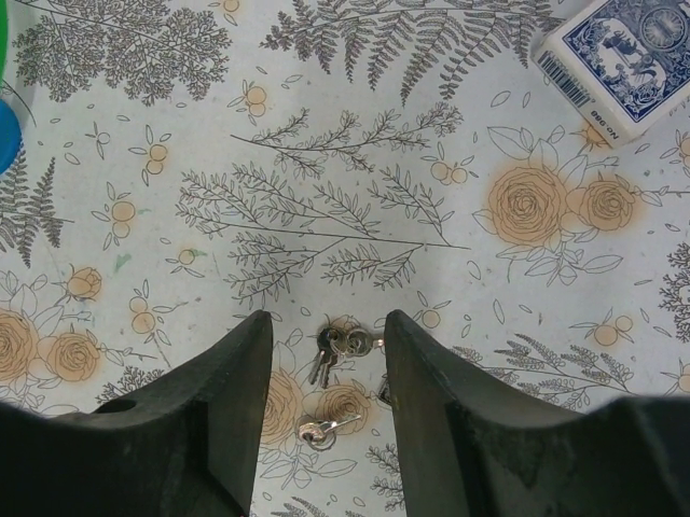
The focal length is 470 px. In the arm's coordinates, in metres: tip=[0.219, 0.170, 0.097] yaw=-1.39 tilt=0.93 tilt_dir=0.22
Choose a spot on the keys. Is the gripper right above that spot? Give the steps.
Keys: pixel (337, 344)
Spot straight below the gripper: (340, 308)
Error right in the image ~ -0.001 m
Error up in the image ~ -0.019 m
Image right, in the arm's axes = (cos(yaw), sin(yaw)) = (cos(-1.39), sin(-1.39)) = (0.180, -0.984)
Image up, in the arm's axes = (-sin(yaw), cos(yaw)) = (0.984, 0.180)
Move = error right * image right + error up * image up = -0.001 * (0.180, -0.984) + (-0.019) * (0.984, 0.180) = (-0.019, -0.002) m
Goal = tip + move = (0.219, 0.170) + (-0.019, -0.002) = (0.200, 0.168) m
Length of the move = sqrt((-0.019)**2 + (-0.002)**2) = 0.019 m
Lined up (within 0.02 m)? 0.019 < 0.02, so yes
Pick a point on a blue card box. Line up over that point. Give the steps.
Blue card box: pixel (650, 54)
Spot straight below the gripper: (340, 308)
Error right in the image ~ 0.151 m
Error up in the image ~ 0.122 m
Image right, in the arm's axes = (cos(yaw), sin(yaw)) = (cos(-1.39), sin(-1.39)) = (0.180, -0.984)
Image up, in the arm's axes = (-sin(yaw), cos(yaw)) = (0.984, 0.180)
Move = error right * image right + error up * image up = 0.151 * (0.180, -0.984) + 0.122 * (0.984, 0.180) = (0.147, -0.127) m
Goal = tip + move = (0.219, 0.170) + (0.147, -0.127) = (0.366, 0.043) m
Length of the move = sqrt(0.147**2 + (-0.127)**2) = 0.194 m
Lined up to begin with (within 0.02 m)? 0.194 >= 0.02, so no
